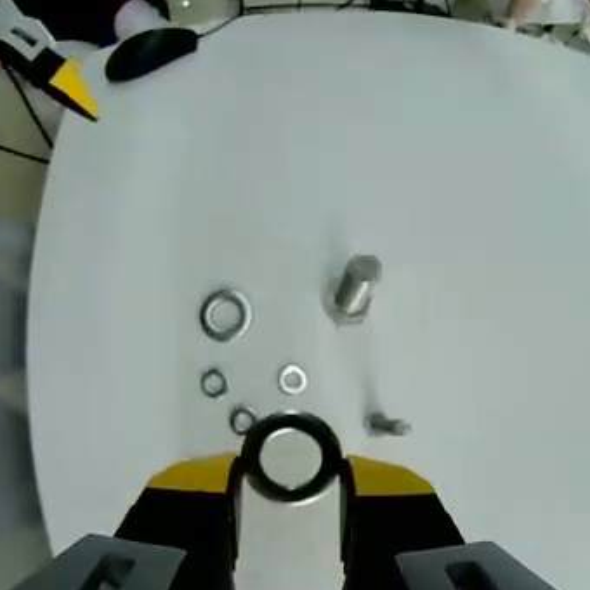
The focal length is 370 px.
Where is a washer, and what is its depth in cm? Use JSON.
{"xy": [219, 299], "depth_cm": 25.3}
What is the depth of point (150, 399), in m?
0.23
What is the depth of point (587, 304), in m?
0.24
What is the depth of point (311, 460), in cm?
21.9
